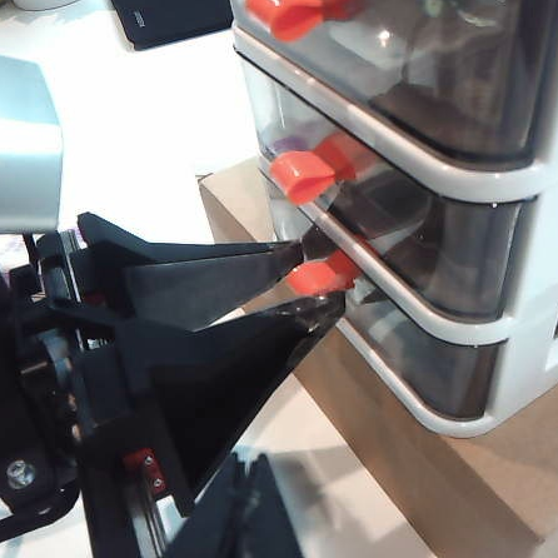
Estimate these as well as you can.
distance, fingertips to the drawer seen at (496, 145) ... 3.3in
